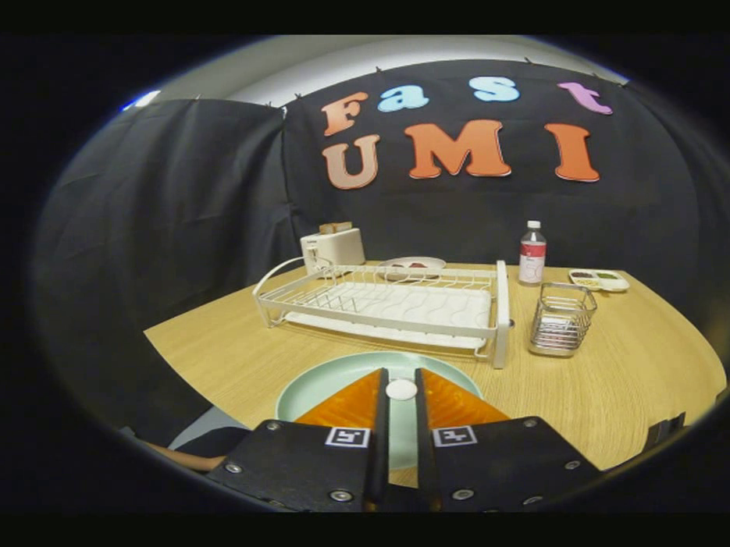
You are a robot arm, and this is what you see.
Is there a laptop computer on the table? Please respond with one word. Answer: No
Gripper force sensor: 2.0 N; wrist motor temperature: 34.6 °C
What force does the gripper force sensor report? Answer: The gripper force sensor reports a force of 2.0 N.
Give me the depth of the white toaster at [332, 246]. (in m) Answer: About 0.729 m
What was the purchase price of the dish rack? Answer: The purchase price of the dish rack cannot be determined from the photograph.
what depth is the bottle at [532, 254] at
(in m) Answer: About 0.503 m
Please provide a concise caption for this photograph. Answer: A gripper is positioned over a round plate on a wooden table that also holds a dish rack, a toaster and a bottle.
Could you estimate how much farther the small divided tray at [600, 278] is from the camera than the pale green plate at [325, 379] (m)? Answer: About 0.168 m
